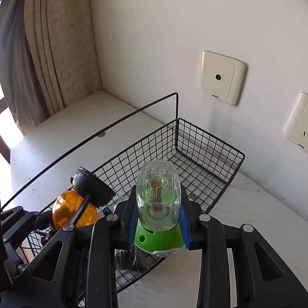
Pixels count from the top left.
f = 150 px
### Which is closer: the antenna plate at (221,80), pixel (140,239)?
pixel (140,239)

### How far back from the lens is the curtain at (53,54)? No need to be exact.
roughly 345 mm

### Give an estimate of the distance between the antenna plate at (221,80) and pixel (140,239). No need to be exact.
roughly 260 mm

### Compare pixel (201,190) with pixel (87,240): which one is closer to the camera?
pixel (87,240)

